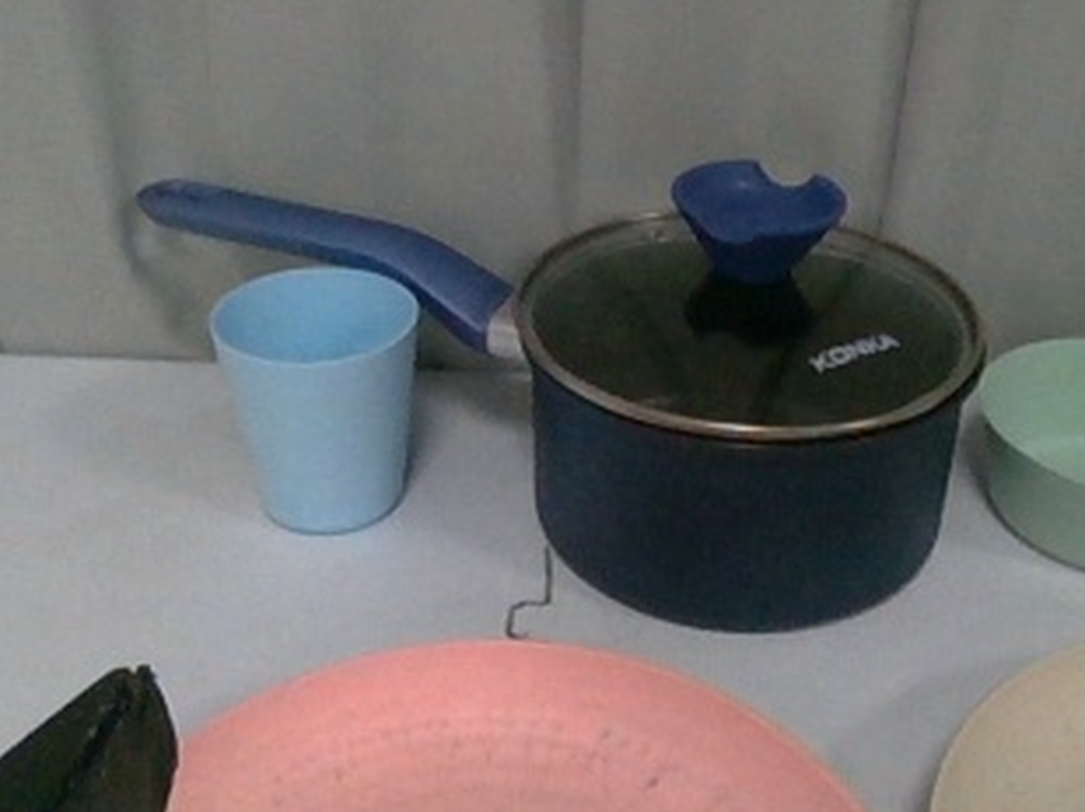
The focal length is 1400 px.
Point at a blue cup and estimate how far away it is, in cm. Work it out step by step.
Position in the image: (316, 334)
Opposite edges: (315, 271), (315, 530)
Size in pixels = 530 - 271 = 259 px
Actual size ≈ 10.1 cm
Depth = focal length * actual size / size in pixels = 1400 * 10.1 / 259 = 54.6 cm
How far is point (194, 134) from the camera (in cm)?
57.3
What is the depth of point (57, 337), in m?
0.638
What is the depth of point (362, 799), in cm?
42.2
